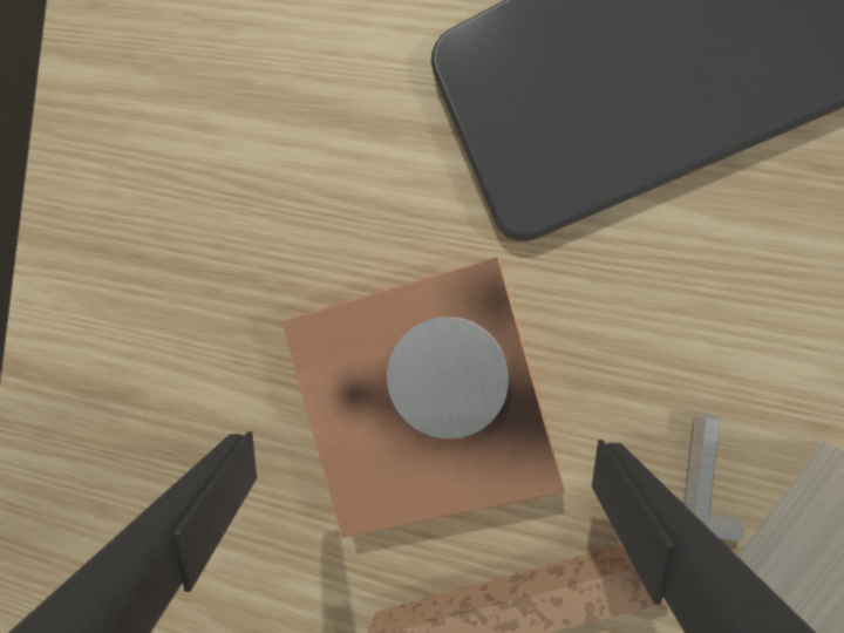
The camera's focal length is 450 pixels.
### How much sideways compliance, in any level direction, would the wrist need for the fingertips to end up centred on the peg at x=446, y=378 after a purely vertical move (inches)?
0.7

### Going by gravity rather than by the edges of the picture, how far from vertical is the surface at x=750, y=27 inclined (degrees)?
90

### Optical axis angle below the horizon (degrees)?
80

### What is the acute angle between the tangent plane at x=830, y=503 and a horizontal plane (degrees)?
90

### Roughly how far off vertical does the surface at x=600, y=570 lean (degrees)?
0

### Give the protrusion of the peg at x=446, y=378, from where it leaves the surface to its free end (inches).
0.3

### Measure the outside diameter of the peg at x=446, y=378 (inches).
1.5

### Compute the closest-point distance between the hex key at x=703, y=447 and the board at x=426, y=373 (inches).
1.6

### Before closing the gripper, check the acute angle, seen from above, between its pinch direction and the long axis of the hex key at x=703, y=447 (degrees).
87

